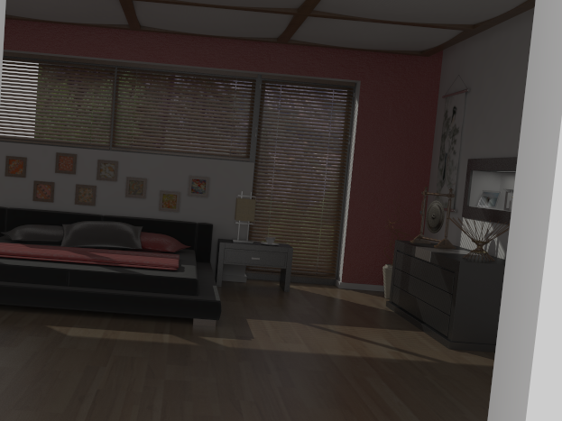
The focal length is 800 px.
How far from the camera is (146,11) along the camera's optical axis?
6678 mm

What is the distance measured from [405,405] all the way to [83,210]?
4671 millimetres

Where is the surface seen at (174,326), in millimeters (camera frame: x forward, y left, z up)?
(5410, 728, -796)

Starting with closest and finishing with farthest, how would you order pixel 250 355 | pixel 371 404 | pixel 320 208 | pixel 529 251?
pixel 529 251, pixel 371 404, pixel 250 355, pixel 320 208

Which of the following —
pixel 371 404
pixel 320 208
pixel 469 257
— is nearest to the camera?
pixel 371 404

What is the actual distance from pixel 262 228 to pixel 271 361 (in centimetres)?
369

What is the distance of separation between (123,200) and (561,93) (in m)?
6.46

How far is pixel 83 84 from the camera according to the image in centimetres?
799

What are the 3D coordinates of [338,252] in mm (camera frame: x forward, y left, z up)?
(8420, -599, -445)

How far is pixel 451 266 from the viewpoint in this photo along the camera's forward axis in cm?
572

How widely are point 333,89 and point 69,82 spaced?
2685mm

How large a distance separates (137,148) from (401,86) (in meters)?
2.73

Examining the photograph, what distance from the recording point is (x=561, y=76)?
5.72 ft

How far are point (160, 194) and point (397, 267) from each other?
2429 mm

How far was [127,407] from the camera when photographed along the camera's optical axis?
11.4 ft

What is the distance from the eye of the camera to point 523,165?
1.89m

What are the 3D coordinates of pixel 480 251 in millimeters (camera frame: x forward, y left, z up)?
(5835, -1417, -293)

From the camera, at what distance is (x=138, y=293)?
552cm

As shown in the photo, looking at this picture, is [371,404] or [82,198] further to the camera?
[82,198]

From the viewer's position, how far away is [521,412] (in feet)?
5.81

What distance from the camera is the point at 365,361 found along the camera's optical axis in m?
4.90

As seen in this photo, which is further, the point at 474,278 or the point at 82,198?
the point at 82,198
